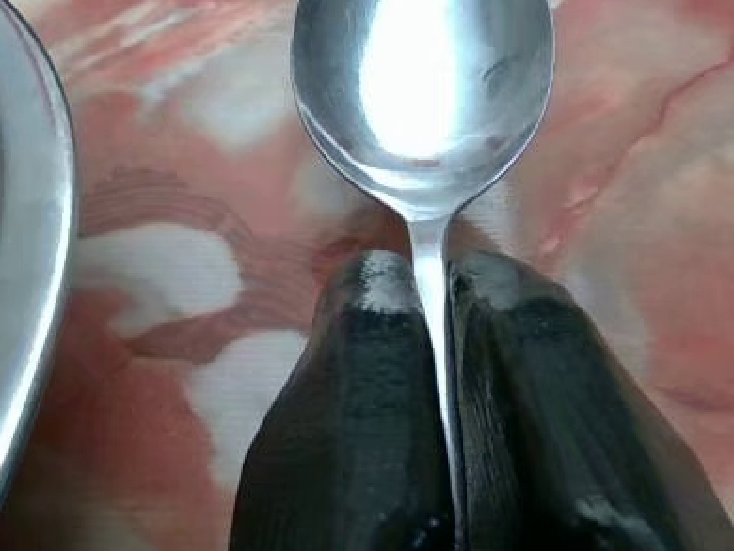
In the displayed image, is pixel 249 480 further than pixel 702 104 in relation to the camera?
No

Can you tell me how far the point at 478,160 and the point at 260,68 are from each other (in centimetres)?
5.8

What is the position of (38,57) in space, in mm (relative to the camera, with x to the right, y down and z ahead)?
(-41, -27, 94)

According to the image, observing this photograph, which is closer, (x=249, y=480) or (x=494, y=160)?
(x=249, y=480)

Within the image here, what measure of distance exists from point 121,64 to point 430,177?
0.080 metres

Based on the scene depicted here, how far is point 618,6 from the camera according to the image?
17.7cm

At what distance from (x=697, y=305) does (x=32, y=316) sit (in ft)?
0.325

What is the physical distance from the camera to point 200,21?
0.578 ft

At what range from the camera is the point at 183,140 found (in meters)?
0.147

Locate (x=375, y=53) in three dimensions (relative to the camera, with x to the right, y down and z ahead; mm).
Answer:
(1, -37, 129)

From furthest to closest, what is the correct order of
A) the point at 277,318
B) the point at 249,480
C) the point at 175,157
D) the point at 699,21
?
the point at 699,21 → the point at 175,157 → the point at 277,318 → the point at 249,480

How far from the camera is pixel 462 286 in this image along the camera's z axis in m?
0.096

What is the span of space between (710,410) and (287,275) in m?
0.066

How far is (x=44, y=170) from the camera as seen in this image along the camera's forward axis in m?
0.082

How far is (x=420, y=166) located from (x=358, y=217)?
13mm

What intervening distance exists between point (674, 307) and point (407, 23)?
0.063 meters

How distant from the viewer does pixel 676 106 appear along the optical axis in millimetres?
153

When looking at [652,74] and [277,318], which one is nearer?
[277,318]

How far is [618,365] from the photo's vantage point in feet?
0.246

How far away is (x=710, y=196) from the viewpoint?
0.451 feet

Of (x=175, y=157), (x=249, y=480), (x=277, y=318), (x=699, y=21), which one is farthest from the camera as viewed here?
(x=699, y=21)

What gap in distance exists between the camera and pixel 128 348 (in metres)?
0.115

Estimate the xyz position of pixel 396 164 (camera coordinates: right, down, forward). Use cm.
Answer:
(0.5, -1.9, 12.9)
